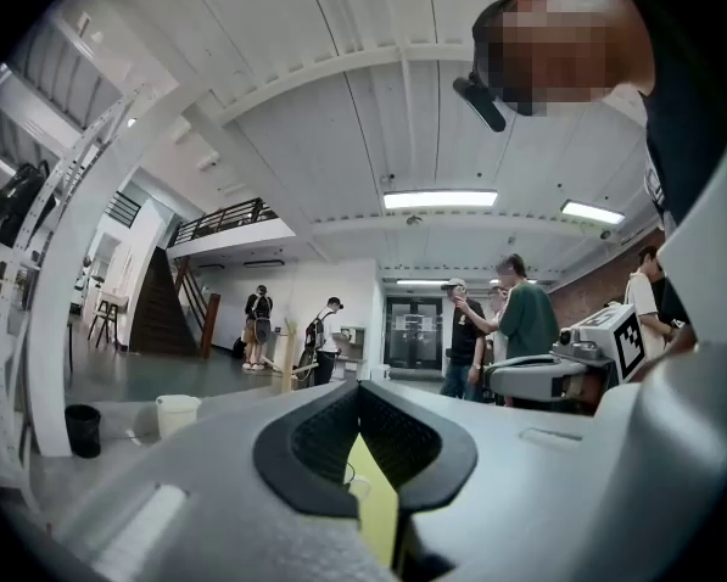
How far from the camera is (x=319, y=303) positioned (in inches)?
161.30

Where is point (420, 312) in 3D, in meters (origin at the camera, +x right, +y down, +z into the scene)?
(1.991, 0.739, 6.221)

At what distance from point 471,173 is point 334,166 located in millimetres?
1686

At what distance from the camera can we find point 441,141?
154.6 cm

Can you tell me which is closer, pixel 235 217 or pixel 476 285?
pixel 235 217

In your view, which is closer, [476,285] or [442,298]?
[476,285]

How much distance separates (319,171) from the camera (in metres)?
2.06

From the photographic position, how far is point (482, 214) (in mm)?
2517

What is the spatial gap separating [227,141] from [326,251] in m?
2.75

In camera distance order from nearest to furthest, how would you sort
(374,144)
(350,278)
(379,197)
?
(374,144), (379,197), (350,278)

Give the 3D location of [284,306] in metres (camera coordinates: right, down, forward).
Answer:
(-1.936, 0.373, 4.265)

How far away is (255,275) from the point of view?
4715mm

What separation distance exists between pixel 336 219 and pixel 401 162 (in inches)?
58.58

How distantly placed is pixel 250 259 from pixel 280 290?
1493 millimetres

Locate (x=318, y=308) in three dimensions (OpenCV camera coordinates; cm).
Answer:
(-102.0, 40.1, 407.1)

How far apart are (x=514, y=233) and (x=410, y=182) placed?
91.15 inches

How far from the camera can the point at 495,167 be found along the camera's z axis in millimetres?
1687

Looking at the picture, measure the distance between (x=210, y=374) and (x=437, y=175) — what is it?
4.23 m

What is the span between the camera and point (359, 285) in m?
4.05

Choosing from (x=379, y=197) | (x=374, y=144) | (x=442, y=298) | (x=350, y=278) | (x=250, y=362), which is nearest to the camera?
(x=374, y=144)

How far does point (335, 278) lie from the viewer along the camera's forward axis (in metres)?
4.21

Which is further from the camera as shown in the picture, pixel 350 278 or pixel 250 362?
pixel 350 278

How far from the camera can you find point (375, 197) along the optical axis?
2.47 meters
